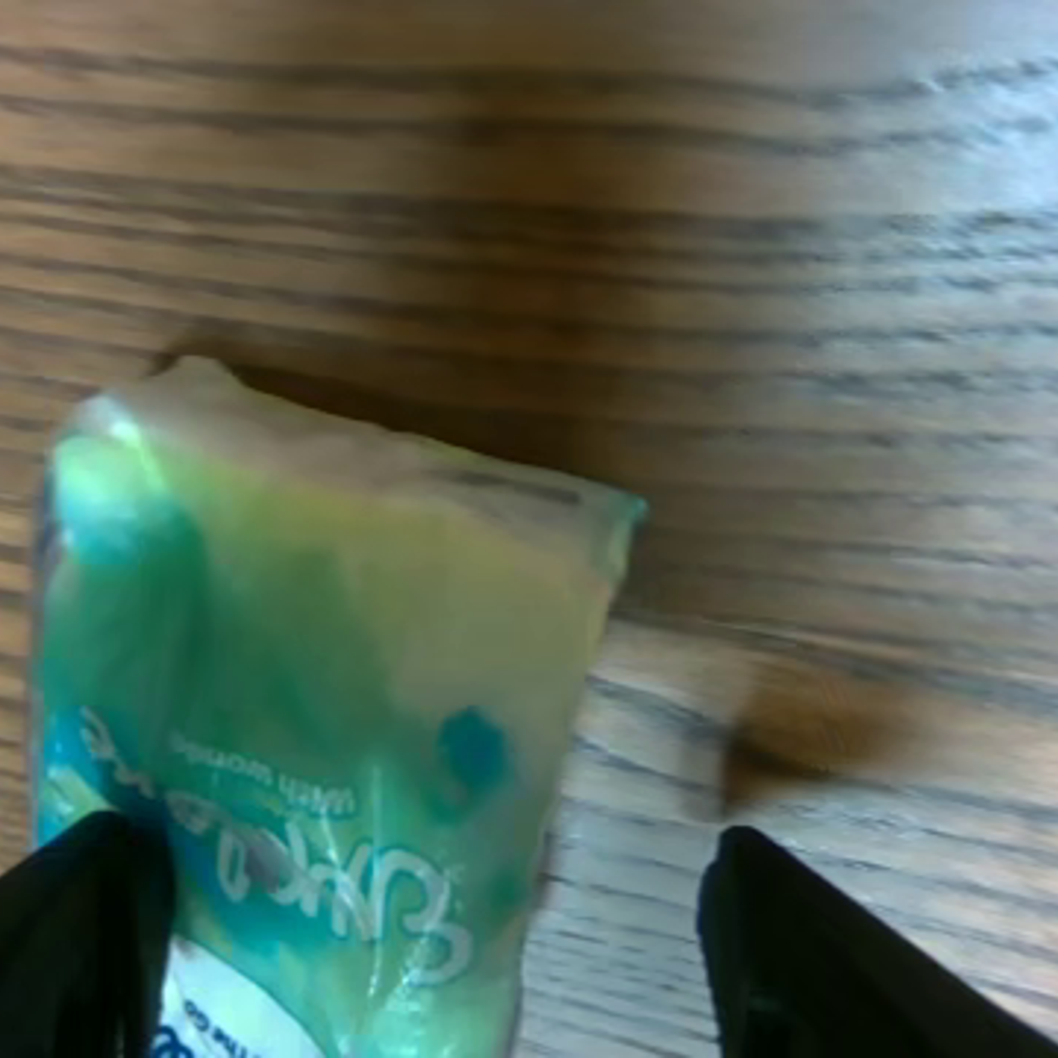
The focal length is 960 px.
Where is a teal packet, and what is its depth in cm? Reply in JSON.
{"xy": [324, 586], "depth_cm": 8.0}
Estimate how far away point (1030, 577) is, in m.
0.088
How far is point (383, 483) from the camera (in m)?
0.082
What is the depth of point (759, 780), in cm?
10.1
